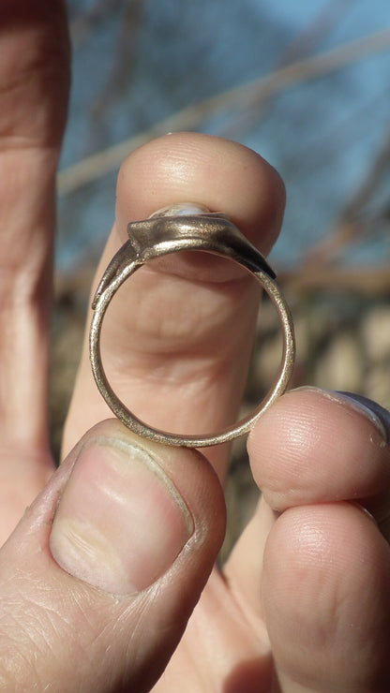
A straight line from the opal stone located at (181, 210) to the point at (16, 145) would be 37 mm long.
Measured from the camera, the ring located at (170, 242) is 98 mm away.
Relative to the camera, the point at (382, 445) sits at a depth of 98 mm.
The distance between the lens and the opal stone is 104 mm.
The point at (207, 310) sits 114 mm from the camera.
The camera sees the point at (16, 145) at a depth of 131 mm.
